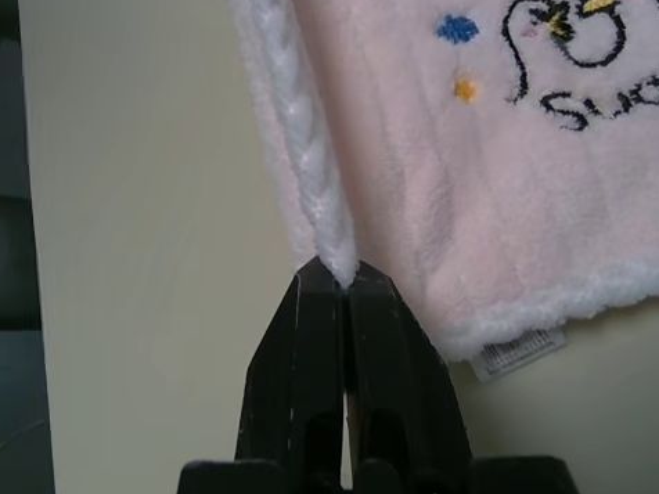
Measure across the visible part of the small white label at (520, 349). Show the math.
Real size ≈ 2.3 cm
Opposite edges: (474, 370), (561, 331)
Size in pixels = √((561 − 474)² + (370 − 331)²) = 95 px
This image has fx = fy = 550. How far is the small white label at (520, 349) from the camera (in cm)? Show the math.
Depth = focal length × real size / size in pixels = 550 × 2.3 / 95 = 13.3 cm
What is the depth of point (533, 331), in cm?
12.8
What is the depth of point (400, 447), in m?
0.077
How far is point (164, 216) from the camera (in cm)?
16.9
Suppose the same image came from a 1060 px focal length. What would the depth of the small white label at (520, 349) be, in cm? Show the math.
Depth = focal length × real size / size in pixels = 1060 × 2.3 / 95 = 25.7 cm
